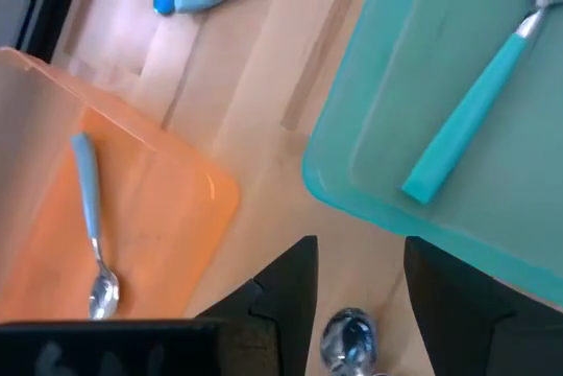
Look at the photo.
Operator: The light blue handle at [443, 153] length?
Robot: 11.0 cm
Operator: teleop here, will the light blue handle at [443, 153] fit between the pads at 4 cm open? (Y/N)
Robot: Y
